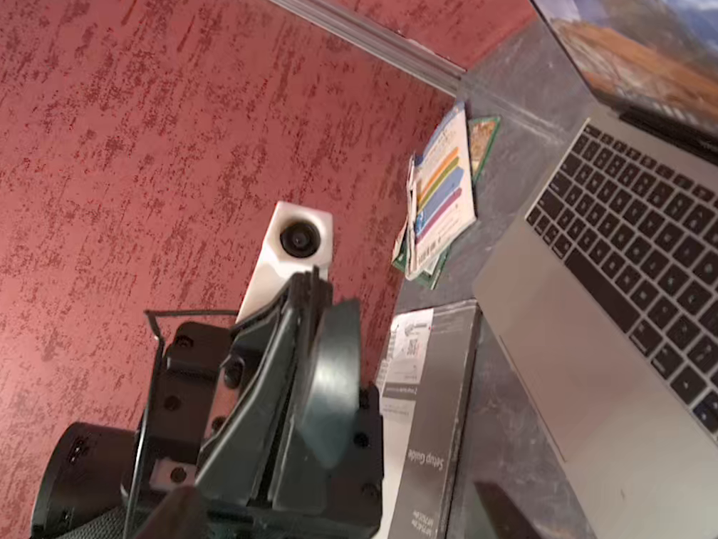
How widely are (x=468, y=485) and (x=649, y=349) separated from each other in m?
0.211

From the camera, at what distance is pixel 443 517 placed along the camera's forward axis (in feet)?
1.545

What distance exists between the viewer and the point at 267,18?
0.761 meters

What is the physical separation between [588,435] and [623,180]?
0.609 feet

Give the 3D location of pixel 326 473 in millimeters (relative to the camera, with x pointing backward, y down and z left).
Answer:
(-166, 64, 12)

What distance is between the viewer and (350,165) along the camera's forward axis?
80.3 cm

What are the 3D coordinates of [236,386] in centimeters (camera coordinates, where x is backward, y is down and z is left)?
(-19.4, 4.4, 5.0)

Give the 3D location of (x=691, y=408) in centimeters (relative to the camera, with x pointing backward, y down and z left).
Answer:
(-29.3, 7.3, -18.9)

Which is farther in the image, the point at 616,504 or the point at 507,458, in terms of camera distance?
the point at 507,458

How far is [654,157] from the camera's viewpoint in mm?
372

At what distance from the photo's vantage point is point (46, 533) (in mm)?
227

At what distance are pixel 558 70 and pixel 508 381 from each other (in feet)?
1.073

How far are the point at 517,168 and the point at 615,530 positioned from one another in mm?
358

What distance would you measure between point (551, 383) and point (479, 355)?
0.118m

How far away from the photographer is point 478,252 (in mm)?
579

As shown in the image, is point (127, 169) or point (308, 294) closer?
point (308, 294)

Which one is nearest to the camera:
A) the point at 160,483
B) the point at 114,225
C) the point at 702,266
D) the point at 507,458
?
the point at 160,483

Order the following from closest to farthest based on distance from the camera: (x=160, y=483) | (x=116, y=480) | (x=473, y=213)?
(x=160, y=483) < (x=116, y=480) < (x=473, y=213)

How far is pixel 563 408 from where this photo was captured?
378mm

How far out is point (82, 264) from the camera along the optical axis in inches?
26.21

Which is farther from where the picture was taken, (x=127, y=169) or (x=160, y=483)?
(x=127, y=169)

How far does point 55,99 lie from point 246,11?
0.318 m

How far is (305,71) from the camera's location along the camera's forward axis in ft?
2.563
